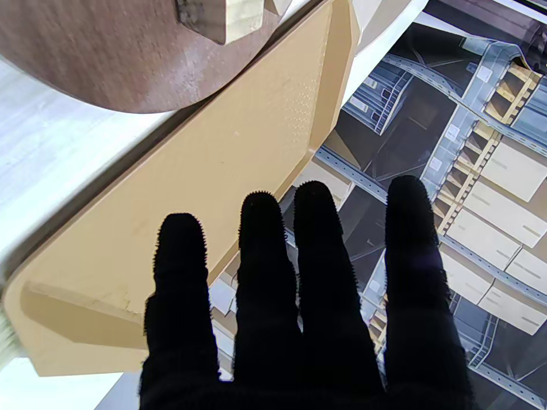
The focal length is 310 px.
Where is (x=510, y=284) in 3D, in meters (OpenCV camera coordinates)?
(0.423, 0.142, 0.544)

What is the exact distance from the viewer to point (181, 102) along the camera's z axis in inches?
6.95

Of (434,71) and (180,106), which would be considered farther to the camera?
(434,71)

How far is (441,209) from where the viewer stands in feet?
1.902

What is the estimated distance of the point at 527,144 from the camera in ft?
1.878

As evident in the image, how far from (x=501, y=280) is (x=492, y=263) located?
3.3cm

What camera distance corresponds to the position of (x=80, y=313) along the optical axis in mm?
211

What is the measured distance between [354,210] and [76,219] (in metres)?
0.507

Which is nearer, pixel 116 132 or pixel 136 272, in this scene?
pixel 116 132

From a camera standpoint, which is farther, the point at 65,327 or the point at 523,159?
the point at 523,159

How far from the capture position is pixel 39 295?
0.175 m

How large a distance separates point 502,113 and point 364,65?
31.2cm

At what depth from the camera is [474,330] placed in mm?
527

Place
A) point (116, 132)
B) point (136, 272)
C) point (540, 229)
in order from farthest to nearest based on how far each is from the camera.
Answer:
point (540, 229)
point (136, 272)
point (116, 132)

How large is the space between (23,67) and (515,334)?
707mm

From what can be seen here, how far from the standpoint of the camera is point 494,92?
59.5cm

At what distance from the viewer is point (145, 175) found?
0.198 metres

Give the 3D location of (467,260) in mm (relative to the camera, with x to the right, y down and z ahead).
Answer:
(352, 100, 557)

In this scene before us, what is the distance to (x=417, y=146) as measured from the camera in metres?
0.604

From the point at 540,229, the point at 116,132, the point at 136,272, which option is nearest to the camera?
the point at 116,132

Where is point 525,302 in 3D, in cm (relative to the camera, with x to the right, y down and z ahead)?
(44.4, 17.2, 53.5)

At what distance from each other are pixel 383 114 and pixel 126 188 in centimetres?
56.4

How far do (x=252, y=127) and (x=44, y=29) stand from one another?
18.9 centimetres
